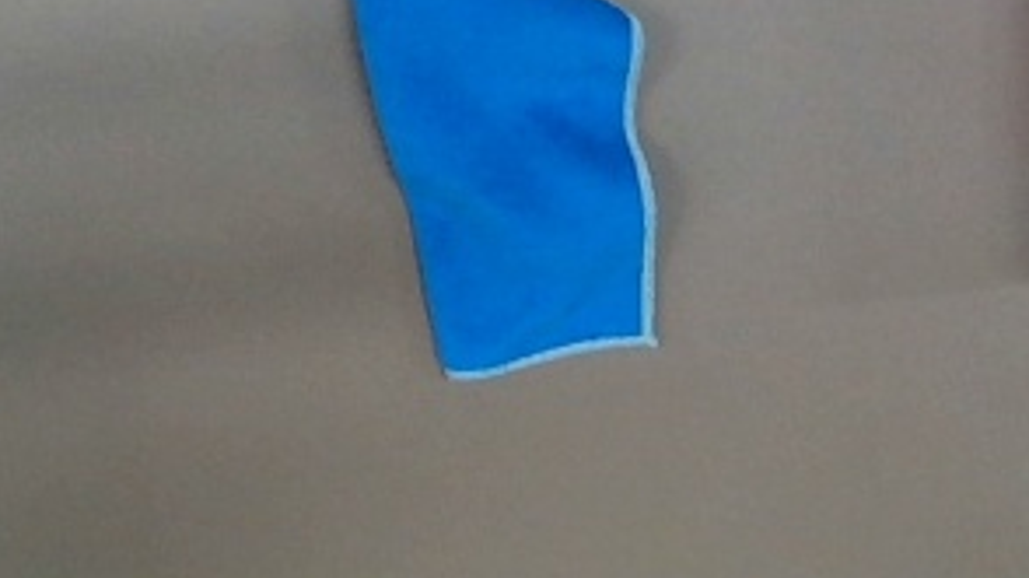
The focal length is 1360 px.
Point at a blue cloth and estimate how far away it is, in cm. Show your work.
Pixel: (505, 71)
Endpoints: (390, 147), (634, 100)
Apparent span = sqrt((634 - 390)^2 + (147 - 100)^2) = 248 px
Actual span ≈ 11.8 cm
Depth = focal length * actual span / apparent span = 1360 * 11.8 / 248 = 64.7 cm
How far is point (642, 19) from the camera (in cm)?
64.3
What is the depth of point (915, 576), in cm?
72.1
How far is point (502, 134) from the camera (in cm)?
63.9
